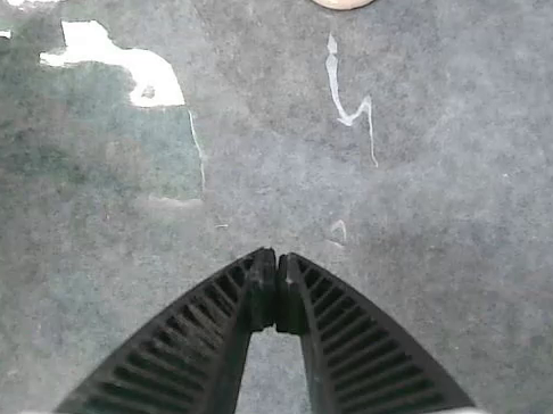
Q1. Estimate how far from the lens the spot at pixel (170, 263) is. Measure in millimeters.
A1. 186

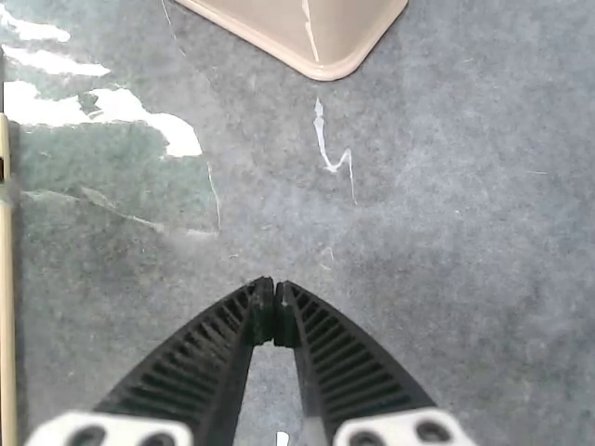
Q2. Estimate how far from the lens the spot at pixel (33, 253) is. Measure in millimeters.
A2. 203

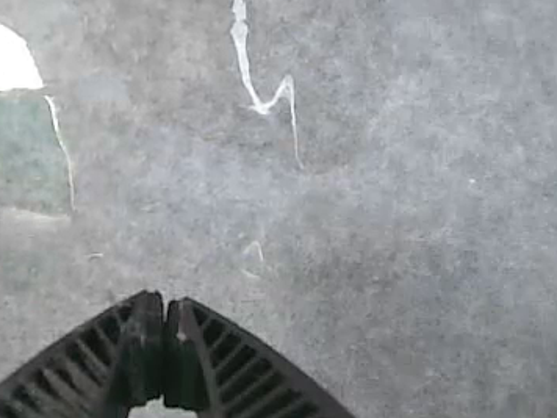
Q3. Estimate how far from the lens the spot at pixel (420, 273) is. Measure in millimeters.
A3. 179

